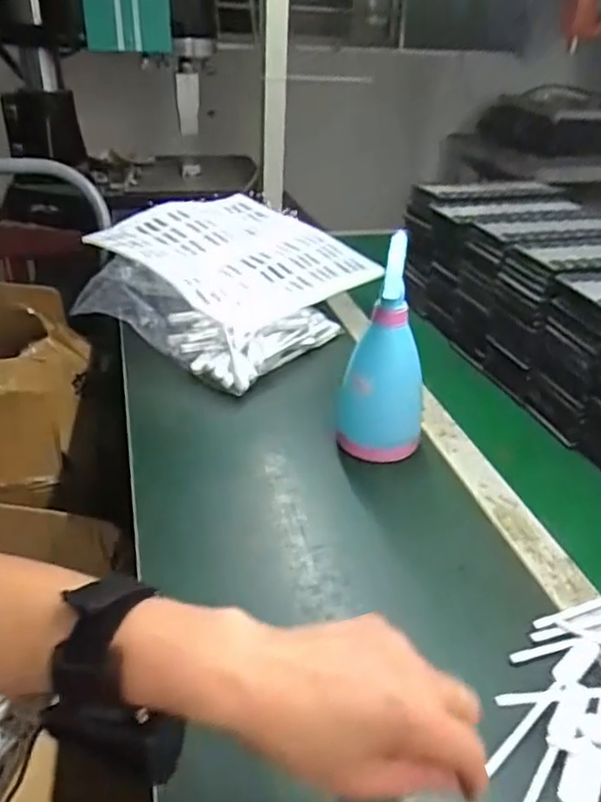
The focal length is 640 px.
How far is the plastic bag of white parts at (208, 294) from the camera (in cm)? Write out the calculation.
Edge pixels: (109, 227), (330, 341)
Actual size: about 33.3 cm
Size in the image = sqrt((330 - 109)^2 + (341 - 227)^2) = 249 px
Depth = focal length * actual size / size in the image = 640 * 33.3 / 249 = 85.6 cm
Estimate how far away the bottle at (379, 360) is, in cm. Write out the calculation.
Edge pixels: (398, 229), (398, 462)
Actual size: about 21.8 cm
Size in the image = 462 - 229 = 233 px
Depth = focal length * actual size / size in the image = 640 * 21.8 / 233 = 59.9 cm
